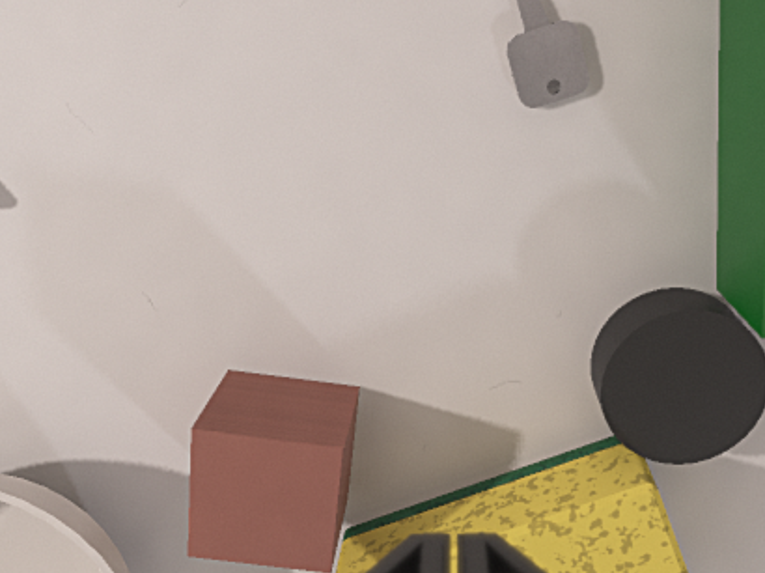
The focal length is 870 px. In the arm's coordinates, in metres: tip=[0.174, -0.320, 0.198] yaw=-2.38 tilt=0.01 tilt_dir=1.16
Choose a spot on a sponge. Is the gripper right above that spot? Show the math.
Sponge: at (573, 536)
Going straight down, the gripper lands at: (455, 256)
Offset right in the image ~ 0.034 m
Offset up in the image ~ -0.077 m
Image right, in the arm's axes = (cos(yaw), sin(yaw)) = (cos(-2.38), sin(-2.38)) = (-0.724, -0.690)
Image up, in the arm's axes = (-sin(yaw), cos(yaw)) = (0.690, -0.724)
Move = offset right * image right + offset up * image up = 0.034 * (-0.724, -0.690) + (-0.077) * (0.690, -0.724) = (-0.078, 0.032) m
Target = tip + move = (0.174, -0.320) + (-0.078, 0.032) = (0.096, -0.288) m
Distance to move = sqrt((-0.078)**2 + 0.032**2) = 0.084 m
Lined up (within 0.02 m)? 0.084 >= 0.02, so no
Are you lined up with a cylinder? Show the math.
Cylinder: at (680, 376)
Going straight down, the gripper lands at: (455, 256)
Offset right in the image ~ 0.067 m
Offset up in the image ~ -0.032 m
Image right, in the arm's axes = (cos(yaw), sin(yaw)) = (cos(-2.38), sin(-2.38)) = (-0.724, -0.690)
Image up, in the arm's axes = (-sin(yaw), cos(yaw)) = (0.690, -0.724)
Move = offset right * image right + offset up * image up = 0.067 * (-0.724, -0.690) + (-0.032) * (0.690, -0.724) = (-0.071, -0.023) m
Target = tip + move = (0.174, -0.320) + (-0.071, -0.023) = (0.103, -0.343) m
Distance to move = sqrt((-0.071)**2 + (-0.023)**2) = 0.075 m
Lined up (within 0.02 m)? 0.075 >= 0.02, so no
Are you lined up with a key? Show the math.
Key: at (540, 38)
Going straight down, the gripper lands at: (455, 256)
Offset right in the image ~ 0.025 m
Offset up in the image ~ 0.064 m
Image right, in the arm's axes = (cos(yaw), sin(yaw)) = (cos(-2.38), sin(-2.38)) = (-0.724, -0.690)
Image up, in the arm's axes = (-sin(yaw), cos(yaw)) = (0.690, -0.724)
Move = offset right * image right + offset up * image up = 0.025 * (-0.724, -0.690) + 0.064 * (0.690, -0.724) = (0.026, -0.064) m
Target = tip + move = (0.174, -0.320) + (0.026, -0.064) = (0.200, -0.384) m
Distance to move = sqrt(0.026**2 + (-0.064)**2) = 0.069 m
Lined up (within 0.02 m)? 0.069 >= 0.02, so no
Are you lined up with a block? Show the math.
Block: at (271, 471)
Going straight down, the gripper lands at: (455, 256)
Offset right in the image ~ -0.053 m
Offset up in the image ~ -0.050 m
Image right, in the arm's axes = (cos(yaw), sin(yaw)) = (cos(-2.38), sin(-2.38)) = (-0.724, -0.690)
Image up, in the arm's axes = (-sin(yaw), cos(yaw)) = (0.690, -0.724)
Move = offset right * image right + offset up * image up = -0.053 * (-0.724, -0.690) + (-0.050) * (0.690, -0.724) = (0.004, 0.073) m
Target = tip + move = (0.174, -0.320) + (0.004, 0.073) = (0.178, -0.247) m
Distance to move = sqrt(0.004**2 + 0.073**2) = 0.073 m
Lined up (within 0.02 m)? 0.073 >= 0.02, so no
